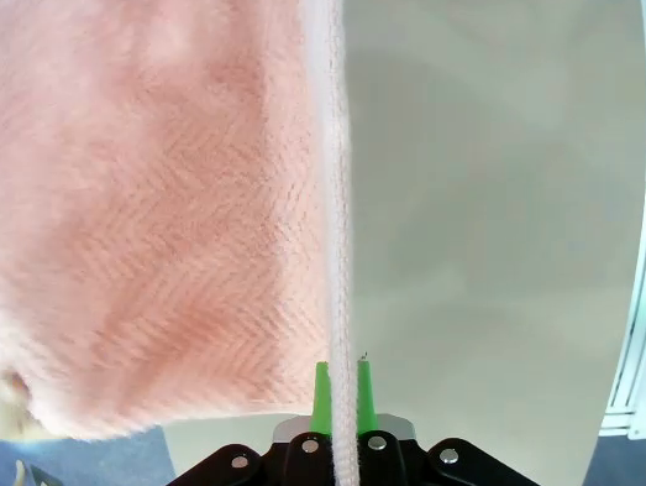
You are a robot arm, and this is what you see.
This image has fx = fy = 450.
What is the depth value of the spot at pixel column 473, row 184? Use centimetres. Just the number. 42.5
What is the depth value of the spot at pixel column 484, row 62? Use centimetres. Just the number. 39.4
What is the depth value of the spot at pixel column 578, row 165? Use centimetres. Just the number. 39.8
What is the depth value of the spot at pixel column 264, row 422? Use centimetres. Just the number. 53.9
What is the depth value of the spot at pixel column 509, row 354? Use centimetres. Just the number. 45.7
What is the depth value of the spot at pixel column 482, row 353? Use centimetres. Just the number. 46.3
